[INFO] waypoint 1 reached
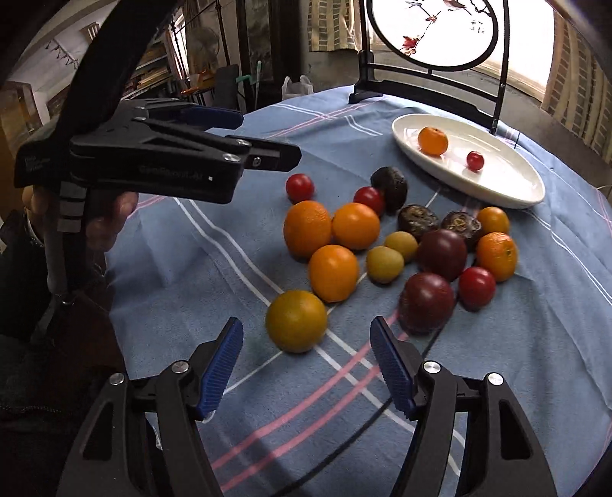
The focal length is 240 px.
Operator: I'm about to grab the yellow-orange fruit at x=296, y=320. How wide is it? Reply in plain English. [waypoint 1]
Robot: The true width of the yellow-orange fruit at x=296, y=320 is 1.5 in.
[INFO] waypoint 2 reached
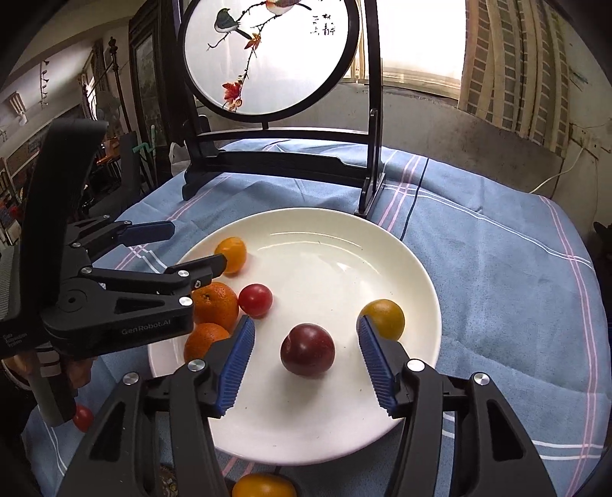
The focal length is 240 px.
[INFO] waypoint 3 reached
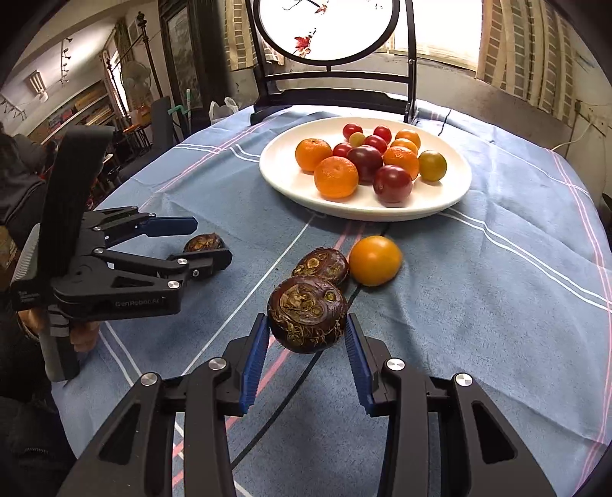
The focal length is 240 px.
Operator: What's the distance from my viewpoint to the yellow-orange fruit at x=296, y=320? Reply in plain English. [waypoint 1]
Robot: The estimated depth of the yellow-orange fruit at x=296, y=320 from the camera is 5.0 in.
